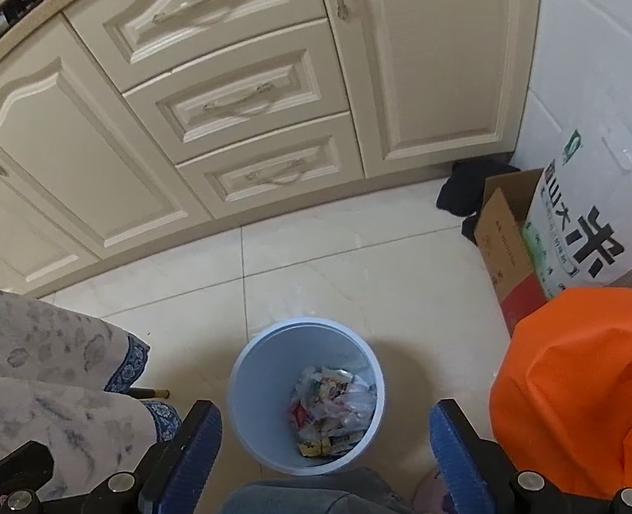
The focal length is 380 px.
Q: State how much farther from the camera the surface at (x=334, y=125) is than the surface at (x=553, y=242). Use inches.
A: About 9.5 inches.
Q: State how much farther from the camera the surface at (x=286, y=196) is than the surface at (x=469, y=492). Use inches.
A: About 34.8 inches.
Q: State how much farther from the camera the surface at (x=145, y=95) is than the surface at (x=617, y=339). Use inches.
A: About 12.4 inches.
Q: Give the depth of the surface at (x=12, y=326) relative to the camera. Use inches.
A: About 10.7 inches.
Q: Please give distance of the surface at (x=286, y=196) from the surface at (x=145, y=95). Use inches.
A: About 17.4 inches.
